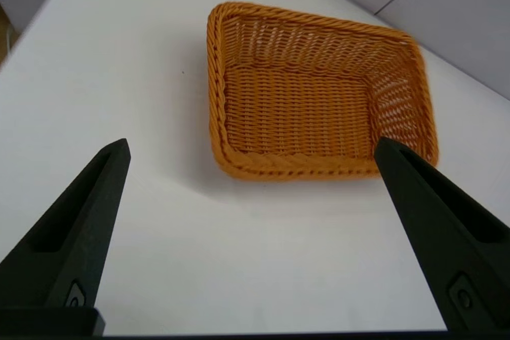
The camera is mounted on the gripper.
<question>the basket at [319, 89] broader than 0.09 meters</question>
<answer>yep</answer>
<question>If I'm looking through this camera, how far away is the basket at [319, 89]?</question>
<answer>0.472 meters</answer>
